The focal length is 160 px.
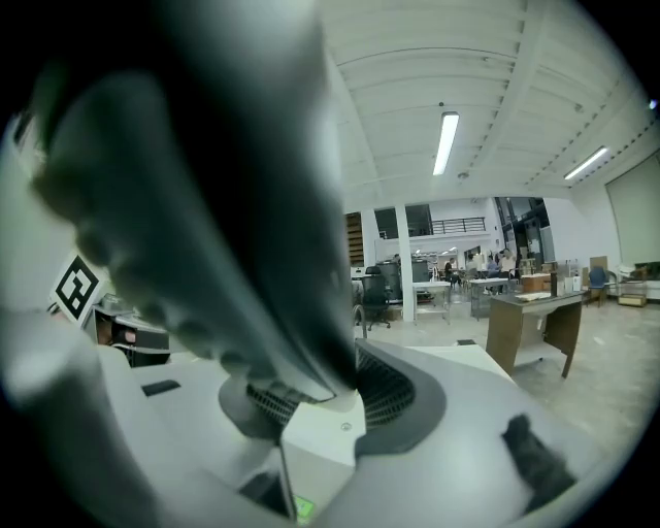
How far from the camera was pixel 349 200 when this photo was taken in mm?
3847

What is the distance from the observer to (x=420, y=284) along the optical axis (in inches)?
119.34

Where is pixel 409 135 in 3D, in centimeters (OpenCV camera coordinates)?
(111.1, -184.1, 173.6)

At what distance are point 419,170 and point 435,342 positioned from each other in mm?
3048

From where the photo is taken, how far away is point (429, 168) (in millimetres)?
2421

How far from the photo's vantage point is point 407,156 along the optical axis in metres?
2.177

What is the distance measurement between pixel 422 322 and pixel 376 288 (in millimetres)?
1224

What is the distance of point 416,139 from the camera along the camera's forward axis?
180.0cm

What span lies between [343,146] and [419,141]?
3.816 ft

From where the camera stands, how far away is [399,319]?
3.269m

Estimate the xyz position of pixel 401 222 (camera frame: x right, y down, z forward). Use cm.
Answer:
(157.0, -93.9, 332.5)

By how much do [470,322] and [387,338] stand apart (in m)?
1.847

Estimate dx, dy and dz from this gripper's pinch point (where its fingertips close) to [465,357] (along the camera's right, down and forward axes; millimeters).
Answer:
(732, 460, 513)

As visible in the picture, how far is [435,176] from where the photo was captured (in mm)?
2649

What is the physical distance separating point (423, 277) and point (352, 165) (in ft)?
9.597

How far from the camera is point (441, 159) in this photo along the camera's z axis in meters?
1.724

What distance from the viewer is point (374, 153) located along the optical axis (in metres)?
2.177

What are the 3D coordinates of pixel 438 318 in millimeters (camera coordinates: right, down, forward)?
(2370, 1224, 2994)

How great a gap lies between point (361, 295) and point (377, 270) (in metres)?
0.708
